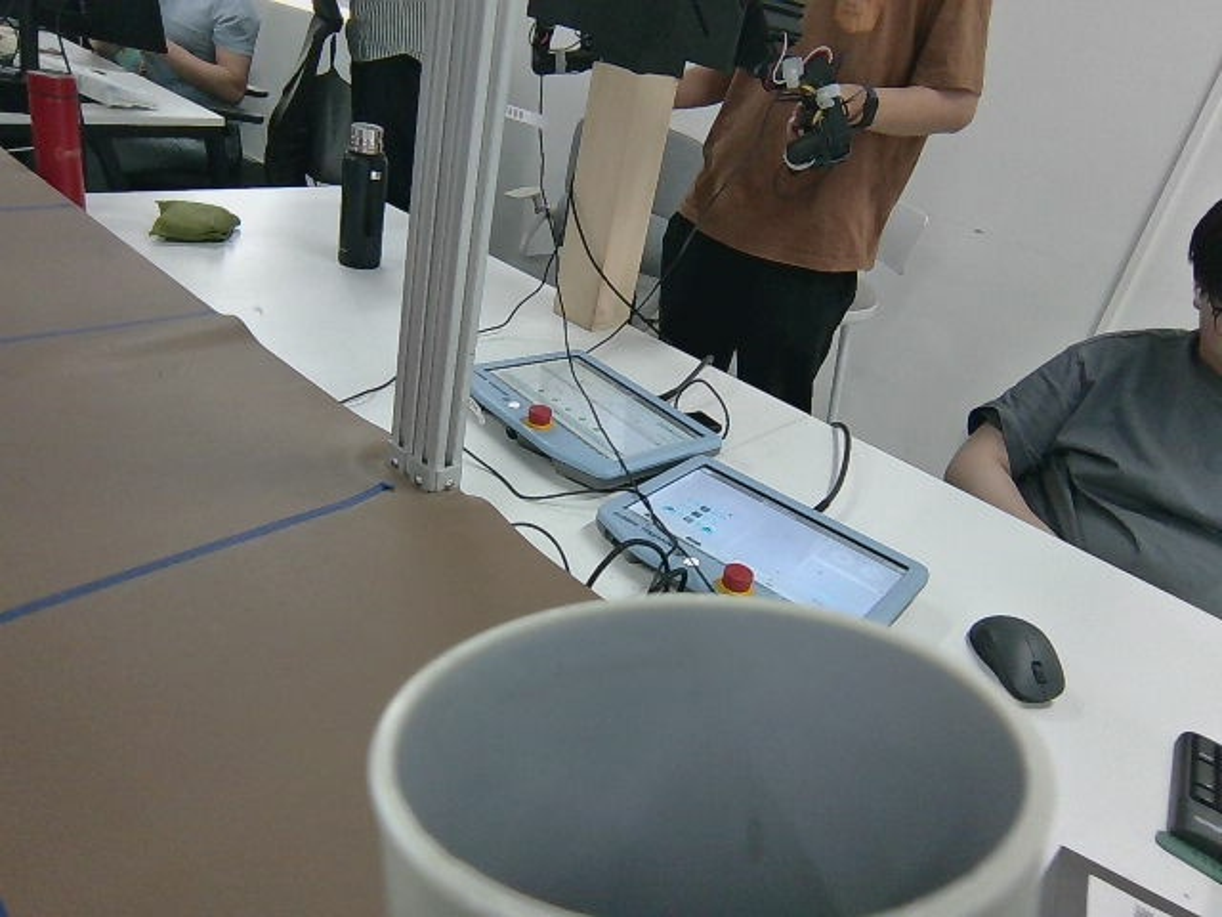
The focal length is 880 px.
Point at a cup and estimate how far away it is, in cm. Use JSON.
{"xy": [659, 753], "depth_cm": 15.2}
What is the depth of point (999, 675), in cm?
83.6
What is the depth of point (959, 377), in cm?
237.6
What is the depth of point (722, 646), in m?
0.150
